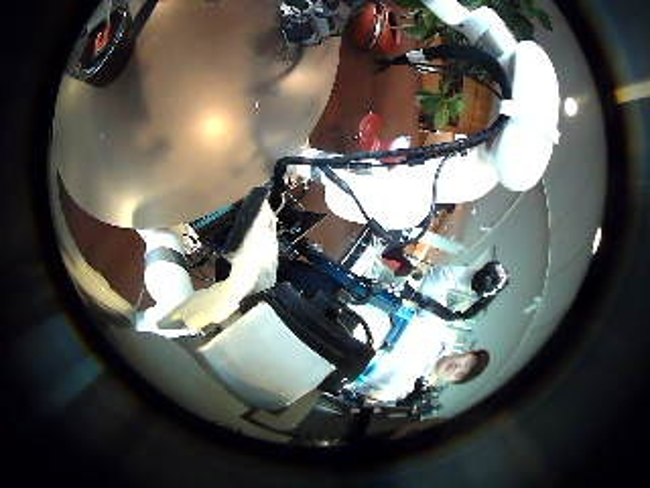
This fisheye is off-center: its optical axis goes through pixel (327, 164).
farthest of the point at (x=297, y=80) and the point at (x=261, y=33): the point at (x=297, y=80)
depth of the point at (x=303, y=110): 0.420 meters
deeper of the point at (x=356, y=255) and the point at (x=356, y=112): the point at (x=356, y=255)
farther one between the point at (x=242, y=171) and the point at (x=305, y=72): the point at (x=305, y=72)
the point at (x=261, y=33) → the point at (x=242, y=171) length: 0.325 meters
